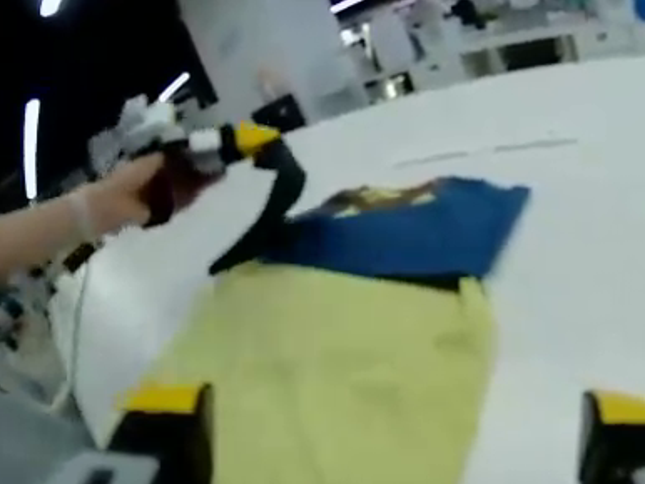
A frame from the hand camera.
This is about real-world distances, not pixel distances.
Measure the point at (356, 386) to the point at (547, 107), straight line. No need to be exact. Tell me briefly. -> Roughly 568 mm in a straight line.
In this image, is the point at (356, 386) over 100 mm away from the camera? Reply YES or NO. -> YES
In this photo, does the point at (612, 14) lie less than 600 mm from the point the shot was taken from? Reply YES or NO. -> NO
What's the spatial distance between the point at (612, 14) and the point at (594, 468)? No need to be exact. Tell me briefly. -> approx 2406 mm
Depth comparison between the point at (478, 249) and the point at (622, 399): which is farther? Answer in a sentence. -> I think the point at (478, 249).
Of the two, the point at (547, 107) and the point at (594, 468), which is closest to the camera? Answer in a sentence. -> The point at (594, 468) is nearer.
